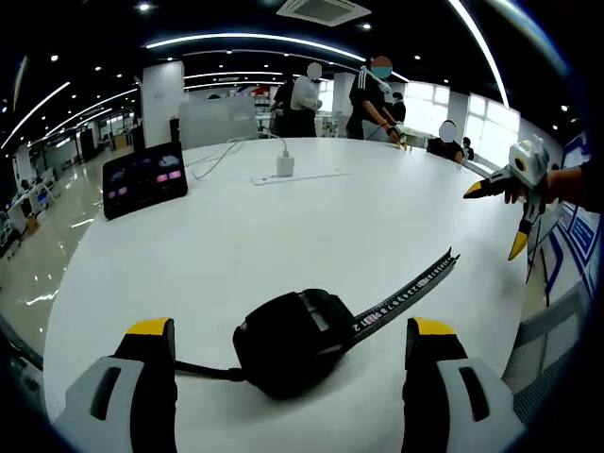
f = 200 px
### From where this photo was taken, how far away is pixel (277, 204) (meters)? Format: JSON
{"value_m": 0.392}

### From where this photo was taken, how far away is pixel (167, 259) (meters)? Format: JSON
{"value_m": 0.246}

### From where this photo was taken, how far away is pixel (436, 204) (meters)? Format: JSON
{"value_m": 0.470}

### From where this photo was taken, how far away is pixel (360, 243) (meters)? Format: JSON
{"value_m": 0.304}

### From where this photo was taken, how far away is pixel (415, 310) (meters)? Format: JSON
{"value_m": 0.199}

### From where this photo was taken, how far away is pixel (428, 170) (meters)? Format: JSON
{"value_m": 0.827}

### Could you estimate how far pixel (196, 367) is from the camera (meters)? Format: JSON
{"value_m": 0.124}

